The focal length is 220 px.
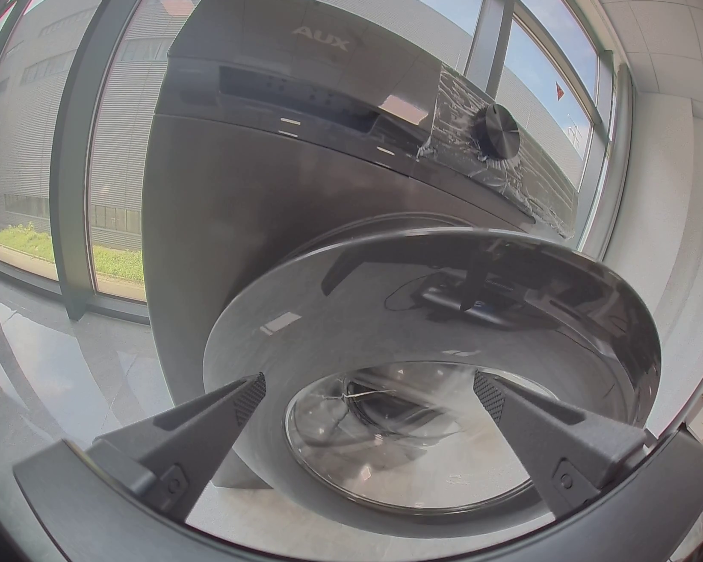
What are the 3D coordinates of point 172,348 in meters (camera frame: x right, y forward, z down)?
(-0.182, 0.188, 0.072)

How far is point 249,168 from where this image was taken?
0.141m

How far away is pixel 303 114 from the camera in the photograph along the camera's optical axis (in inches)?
5.17

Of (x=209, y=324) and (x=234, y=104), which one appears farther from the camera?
(x=209, y=324)

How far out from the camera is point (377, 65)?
122mm

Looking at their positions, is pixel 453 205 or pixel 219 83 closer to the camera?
pixel 219 83

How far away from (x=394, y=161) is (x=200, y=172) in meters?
0.150

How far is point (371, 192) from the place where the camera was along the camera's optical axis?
0.566 ft

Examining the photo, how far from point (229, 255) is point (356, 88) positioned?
0.160 meters

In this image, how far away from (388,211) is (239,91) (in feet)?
0.491

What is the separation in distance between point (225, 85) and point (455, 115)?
7.35 inches

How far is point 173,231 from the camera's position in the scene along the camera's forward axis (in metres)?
0.145

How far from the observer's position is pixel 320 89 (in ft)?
0.395

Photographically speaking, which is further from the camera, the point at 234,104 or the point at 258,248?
the point at 258,248

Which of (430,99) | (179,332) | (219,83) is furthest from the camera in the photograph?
(179,332)

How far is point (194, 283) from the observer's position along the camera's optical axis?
0.168 meters

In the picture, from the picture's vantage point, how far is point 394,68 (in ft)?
0.413

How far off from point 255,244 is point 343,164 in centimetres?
9.3

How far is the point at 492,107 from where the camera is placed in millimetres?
152

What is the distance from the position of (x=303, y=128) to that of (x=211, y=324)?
0.608ft

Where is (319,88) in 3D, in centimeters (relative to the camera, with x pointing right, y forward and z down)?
(-2.4, 11.9, -13.1)

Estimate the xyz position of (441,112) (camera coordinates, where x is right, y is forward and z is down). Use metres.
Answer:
(0.076, 0.148, -0.143)

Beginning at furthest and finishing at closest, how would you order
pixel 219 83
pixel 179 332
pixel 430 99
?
1. pixel 179 332
2. pixel 430 99
3. pixel 219 83
